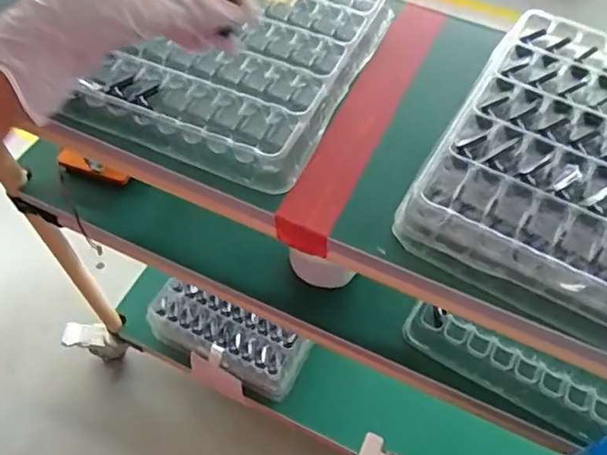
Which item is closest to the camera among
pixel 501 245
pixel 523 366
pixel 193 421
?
pixel 501 245

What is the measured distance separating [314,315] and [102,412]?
67.8 cm

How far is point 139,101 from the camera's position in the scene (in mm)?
450

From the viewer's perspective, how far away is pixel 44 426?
3.530 ft

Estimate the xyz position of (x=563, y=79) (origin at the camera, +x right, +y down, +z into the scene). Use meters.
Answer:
(0.209, -0.119, 0.440)

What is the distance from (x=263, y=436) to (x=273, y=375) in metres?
0.20

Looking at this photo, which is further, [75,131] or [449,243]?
[75,131]

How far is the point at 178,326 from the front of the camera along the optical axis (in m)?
0.92

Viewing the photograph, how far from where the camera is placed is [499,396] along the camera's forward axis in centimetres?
52.4

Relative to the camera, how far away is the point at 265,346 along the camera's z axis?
895mm

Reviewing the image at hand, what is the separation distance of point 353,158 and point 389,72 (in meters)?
0.12

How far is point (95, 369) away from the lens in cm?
109.3

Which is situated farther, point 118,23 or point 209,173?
point 209,173

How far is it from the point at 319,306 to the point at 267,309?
0.05m

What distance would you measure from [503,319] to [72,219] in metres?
0.49

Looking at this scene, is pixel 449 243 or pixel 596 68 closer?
pixel 449 243

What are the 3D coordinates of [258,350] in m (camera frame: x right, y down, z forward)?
(-0.071, 0.193, 0.894)

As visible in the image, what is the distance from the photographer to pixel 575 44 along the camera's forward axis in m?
0.47

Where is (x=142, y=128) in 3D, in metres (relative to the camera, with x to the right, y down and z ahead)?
(-0.133, -0.082, 0.466)

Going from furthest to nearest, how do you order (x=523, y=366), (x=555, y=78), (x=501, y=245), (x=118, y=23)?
(x=523, y=366)
(x=555, y=78)
(x=501, y=245)
(x=118, y=23)

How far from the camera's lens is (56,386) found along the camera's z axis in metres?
1.09

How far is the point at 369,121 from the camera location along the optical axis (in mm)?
498

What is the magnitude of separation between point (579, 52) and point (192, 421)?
895mm
